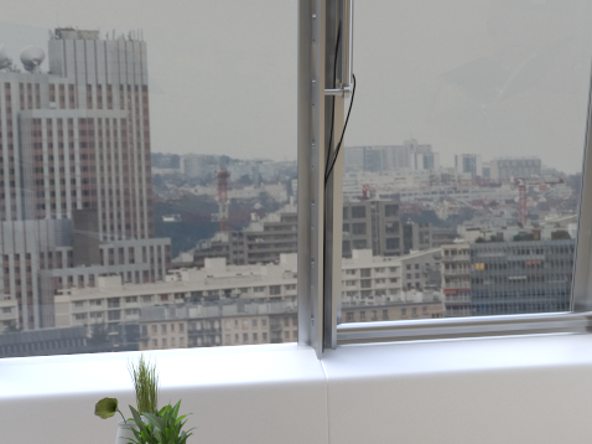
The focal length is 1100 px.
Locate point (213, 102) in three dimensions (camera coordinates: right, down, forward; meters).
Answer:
(-0.38, -0.56, 5.20)

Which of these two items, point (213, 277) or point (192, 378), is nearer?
point (192, 378)

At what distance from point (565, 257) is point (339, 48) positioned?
1.71m

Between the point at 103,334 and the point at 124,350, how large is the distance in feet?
0.44

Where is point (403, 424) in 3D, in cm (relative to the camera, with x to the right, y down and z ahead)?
(51, 96, 515)

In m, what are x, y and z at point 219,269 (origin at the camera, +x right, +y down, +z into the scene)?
(-0.38, 0.24, 5.44)

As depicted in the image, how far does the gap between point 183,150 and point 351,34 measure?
99 centimetres

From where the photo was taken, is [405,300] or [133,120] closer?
[133,120]

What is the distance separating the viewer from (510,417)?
5.21 meters

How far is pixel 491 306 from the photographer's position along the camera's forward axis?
5693 millimetres

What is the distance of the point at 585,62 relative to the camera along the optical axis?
5.37 m

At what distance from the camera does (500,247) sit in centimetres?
560

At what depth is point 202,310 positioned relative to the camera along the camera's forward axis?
5494 millimetres

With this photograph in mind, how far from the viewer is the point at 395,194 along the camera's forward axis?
214 inches

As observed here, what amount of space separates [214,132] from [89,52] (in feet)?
2.21

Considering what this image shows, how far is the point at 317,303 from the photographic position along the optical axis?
523cm

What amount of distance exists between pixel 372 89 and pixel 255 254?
989 millimetres

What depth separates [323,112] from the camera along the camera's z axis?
4947mm

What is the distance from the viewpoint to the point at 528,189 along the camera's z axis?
553 centimetres

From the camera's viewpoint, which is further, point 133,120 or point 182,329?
point 182,329

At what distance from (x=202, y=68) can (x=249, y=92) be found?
0.80ft
